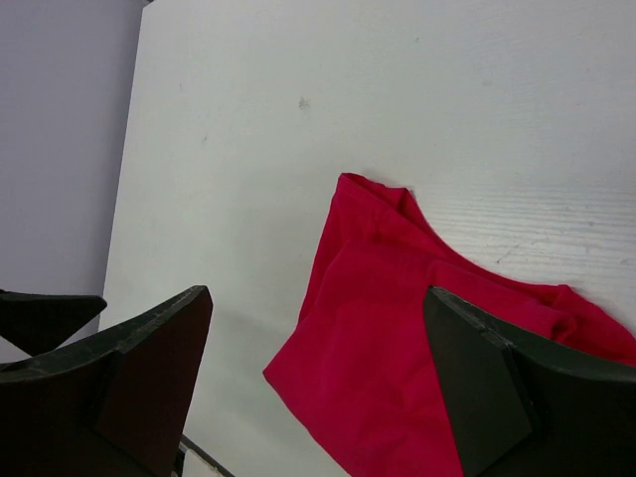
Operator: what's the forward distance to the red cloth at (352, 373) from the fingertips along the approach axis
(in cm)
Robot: 4.7
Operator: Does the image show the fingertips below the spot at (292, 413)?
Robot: no
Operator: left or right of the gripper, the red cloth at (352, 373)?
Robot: right
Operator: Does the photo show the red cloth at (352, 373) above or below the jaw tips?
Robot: below
